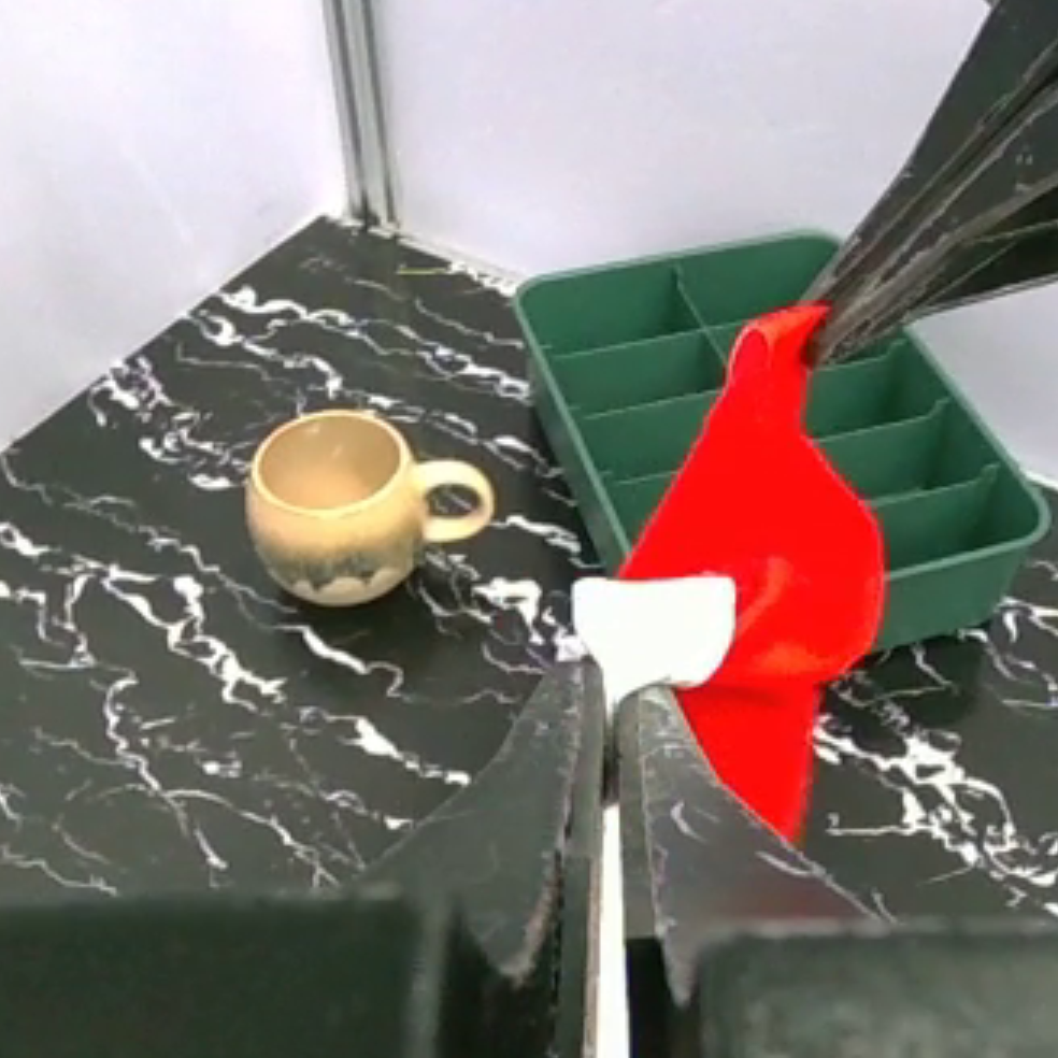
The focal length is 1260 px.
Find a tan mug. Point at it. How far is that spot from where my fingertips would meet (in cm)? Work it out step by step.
Where the fingertips would meet: pixel (620, 701), depth: about 14.9 cm
Tan mug: pixel (343, 524), depth: about 67.1 cm
Ahead = object depth - fingertip depth = 67.1 - 14.9 = 52.2 cm
Right of the fingertips: about -15.5 cm
Down from the fingertips: about -2.6 cm
Total distance = sqrt(ahead^2 + right^2 + down^2) = sqrt(52.2^2 + (-15.5)^2 + (-2.6)^2) = 54.5 cm
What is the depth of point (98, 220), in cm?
81.8
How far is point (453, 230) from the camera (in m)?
1.031
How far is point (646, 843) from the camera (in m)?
0.091
